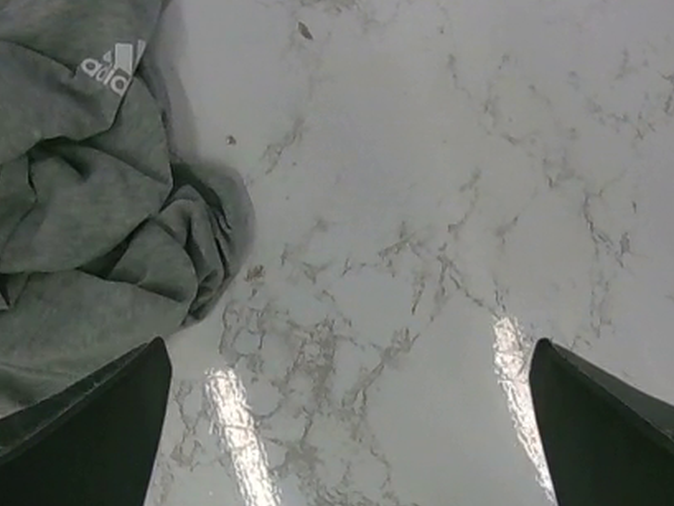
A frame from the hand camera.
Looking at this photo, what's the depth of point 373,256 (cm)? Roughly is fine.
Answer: 38 centimeters
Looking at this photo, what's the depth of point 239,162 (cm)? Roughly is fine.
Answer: 40 centimeters
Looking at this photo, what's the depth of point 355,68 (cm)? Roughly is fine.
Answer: 39 centimeters
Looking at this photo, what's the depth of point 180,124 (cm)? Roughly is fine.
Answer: 41 centimeters
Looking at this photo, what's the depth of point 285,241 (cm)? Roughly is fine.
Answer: 39 centimeters
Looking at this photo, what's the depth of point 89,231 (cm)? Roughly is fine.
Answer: 35 centimeters
